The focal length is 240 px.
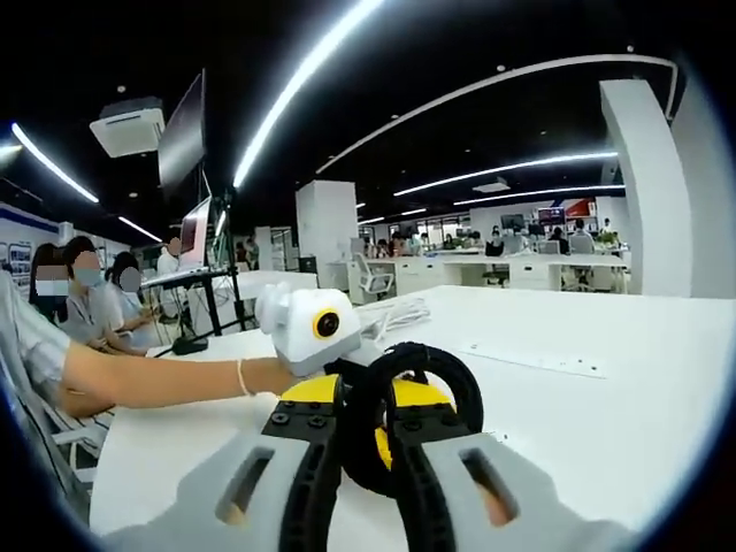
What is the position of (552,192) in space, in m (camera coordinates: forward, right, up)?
(4.138, 4.286, 1.876)

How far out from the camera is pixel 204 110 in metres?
0.492

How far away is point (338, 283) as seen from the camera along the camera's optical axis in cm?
469.3

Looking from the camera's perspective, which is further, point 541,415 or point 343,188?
point 343,188

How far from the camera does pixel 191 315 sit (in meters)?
1.607

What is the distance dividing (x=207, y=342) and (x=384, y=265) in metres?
3.227

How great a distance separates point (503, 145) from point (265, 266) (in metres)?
5.304

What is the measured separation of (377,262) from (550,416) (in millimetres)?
3438

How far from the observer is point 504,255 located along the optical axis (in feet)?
8.509

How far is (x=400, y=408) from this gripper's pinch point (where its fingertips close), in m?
0.047

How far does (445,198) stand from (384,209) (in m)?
1.385

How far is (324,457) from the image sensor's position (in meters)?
0.055

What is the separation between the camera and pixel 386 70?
1.845m

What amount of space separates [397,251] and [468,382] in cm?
443.2

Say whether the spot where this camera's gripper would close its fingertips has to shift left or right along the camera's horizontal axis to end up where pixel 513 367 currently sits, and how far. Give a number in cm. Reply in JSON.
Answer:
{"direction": "right", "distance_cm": 21.6}

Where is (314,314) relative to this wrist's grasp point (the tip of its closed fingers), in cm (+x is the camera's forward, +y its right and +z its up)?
(6.8, -5.4, 2.2)

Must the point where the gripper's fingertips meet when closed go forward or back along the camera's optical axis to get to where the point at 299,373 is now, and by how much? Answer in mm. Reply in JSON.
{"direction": "forward", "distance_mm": 69}

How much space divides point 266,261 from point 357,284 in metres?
2.470

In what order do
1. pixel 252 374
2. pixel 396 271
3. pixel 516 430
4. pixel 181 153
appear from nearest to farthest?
pixel 516 430, pixel 252 374, pixel 181 153, pixel 396 271

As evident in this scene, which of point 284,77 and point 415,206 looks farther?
point 415,206

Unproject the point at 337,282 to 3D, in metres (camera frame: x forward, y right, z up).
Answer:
(4.695, -0.555, -0.159)

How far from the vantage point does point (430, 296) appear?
0.898m

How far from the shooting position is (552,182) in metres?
4.049

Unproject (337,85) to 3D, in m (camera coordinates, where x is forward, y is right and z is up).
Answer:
(2.097, -0.319, 2.102)

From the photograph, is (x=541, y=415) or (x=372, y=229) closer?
(x=541, y=415)

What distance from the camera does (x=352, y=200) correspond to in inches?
199.92

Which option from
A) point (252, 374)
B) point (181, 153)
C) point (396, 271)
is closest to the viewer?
point (252, 374)
